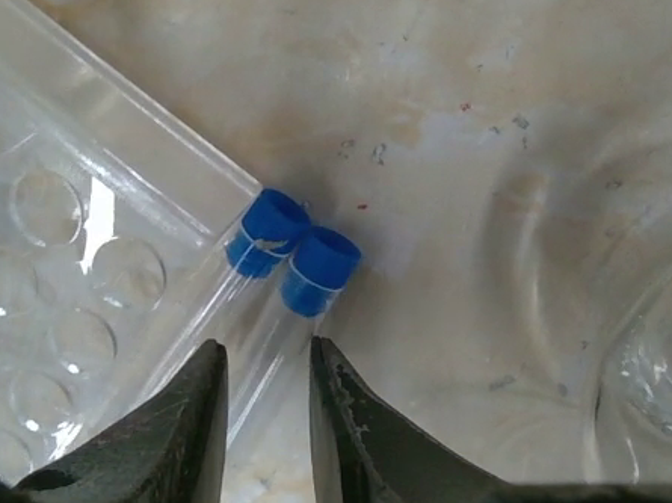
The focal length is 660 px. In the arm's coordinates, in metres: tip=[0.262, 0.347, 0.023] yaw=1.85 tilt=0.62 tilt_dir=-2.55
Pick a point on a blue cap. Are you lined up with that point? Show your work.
Blue cap: pixel (275, 219)
Going straight down, the gripper lands at: (276, 340)
Error right in the picture ≈ 0.002 m
Error up in the picture ≈ 0.032 m
Picture right, in the arm's axes = (cos(yaw), sin(yaw)) = (cos(1.85), sin(1.85)) = (-0.276, 0.961)
Picture up, in the arm's axes = (-sin(yaw), cos(yaw)) = (-0.961, -0.276)
Move = error right × picture right + error up × picture up = 0.002 × (-0.276, 0.961) + 0.032 × (-0.961, -0.276) = (-0.031, -0.007) m
Goal = tip + move = (0.262, 0.347) + (-0.031, -0.007) = (0.231, 0.340) m
Distance to move = √((-0.031)² + (-0.007)²) = 0.032 m
Lined up (within 0.02 m)? 0.032 ≥ 0.02, so no
